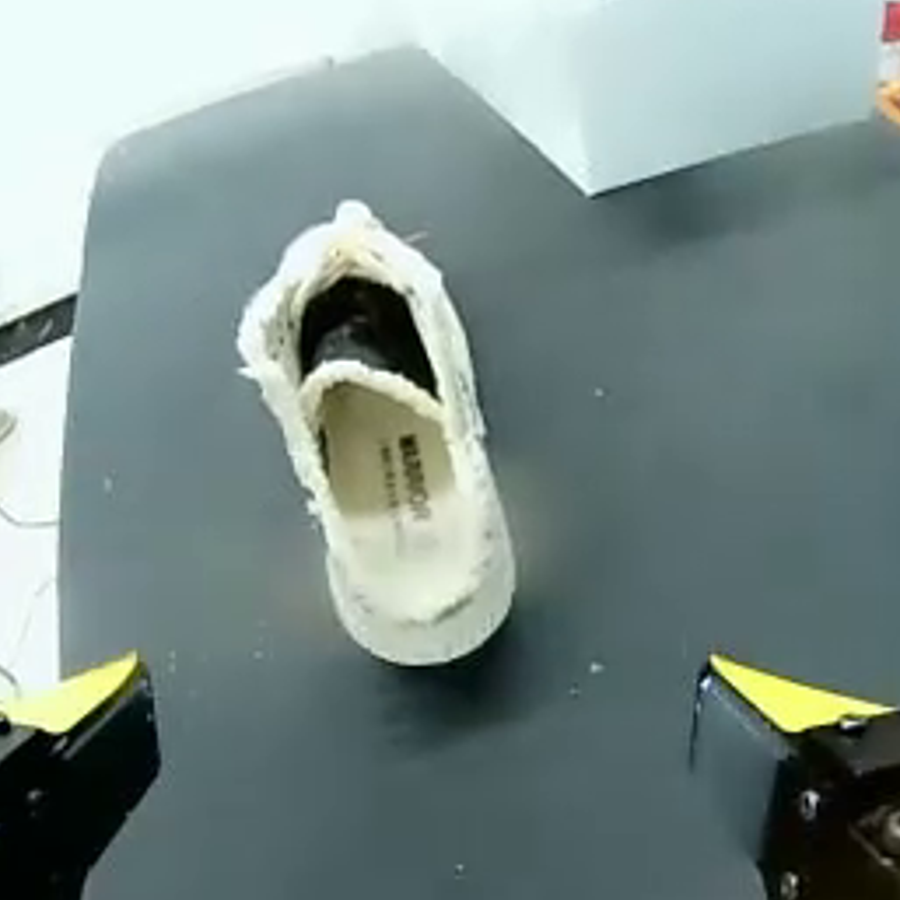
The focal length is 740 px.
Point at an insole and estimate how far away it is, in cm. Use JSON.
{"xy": [393, 478], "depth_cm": 32.5}
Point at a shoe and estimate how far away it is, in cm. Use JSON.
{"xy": [351, 337], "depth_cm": 33.3}
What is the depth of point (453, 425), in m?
0.290
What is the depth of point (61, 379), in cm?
167.3
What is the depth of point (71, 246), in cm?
163.8
